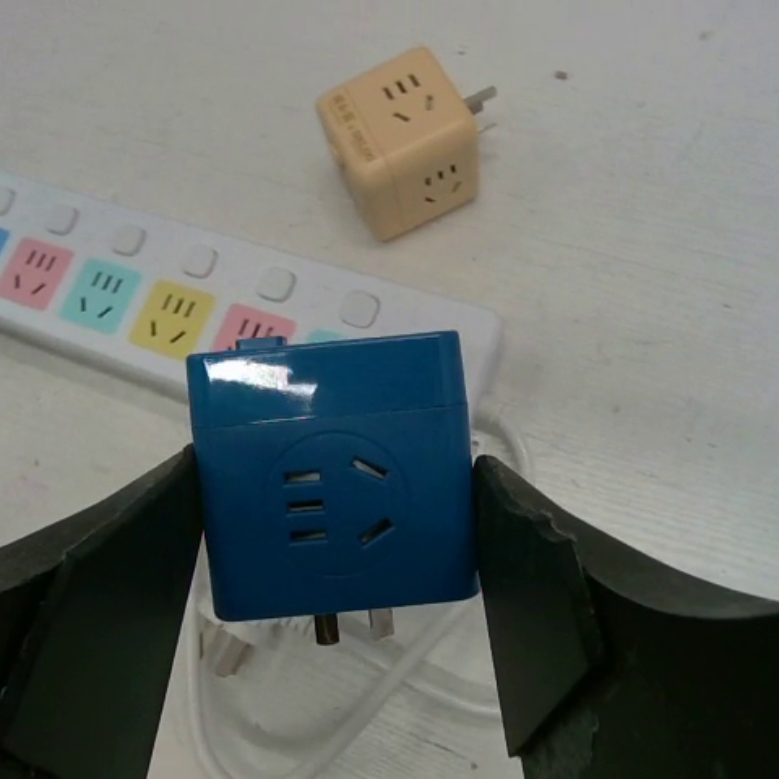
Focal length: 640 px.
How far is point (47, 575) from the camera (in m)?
0.078
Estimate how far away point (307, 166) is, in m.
0.343
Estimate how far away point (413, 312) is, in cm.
27.6
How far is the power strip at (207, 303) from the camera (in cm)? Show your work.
True size ≈ 8.0 cm
Opposite edges: (181, 397), (227, 236)
Size in pixels = √((227 − 181)² + (397 − 236)²) = 167 px
Distance from the camera = focal length × true size ÷ size in pixels = 640 × 8.0 ÷ 167 = 30.7 cm
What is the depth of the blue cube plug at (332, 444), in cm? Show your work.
True size ≈ 5.7 cm
Opposite edges: (323, 343), (347, 611)
Size in pixels = √((347 − 323)² + (611 − 343)²) = 269 px
Distance from the camera = focal length × true size ÷ size in pixels = 640 × 5.7 ÷ 269 = 13.6 cm
